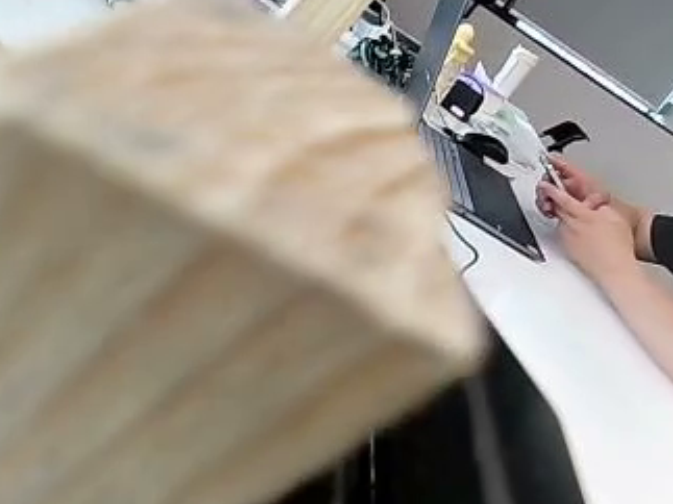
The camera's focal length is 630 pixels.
Input: Now find how far point <342, 190> is from point <136, 286>. Answer in cm. Roughly is fine. Number only.
Output: 2
Input: Estimate the true distance between point <126, 482> and point <105, 148>. Answer in cm. Roughly is fine. Number only.
Output: 3
Input: How far away from the viewer does point <351, 194> sit? Answer in cm. Roughly is fine. Number only.
Output: 7
Input: What is the depth value of point <494, 178>? Answer in cm. Roughly is fine. Number only.
Output: 94
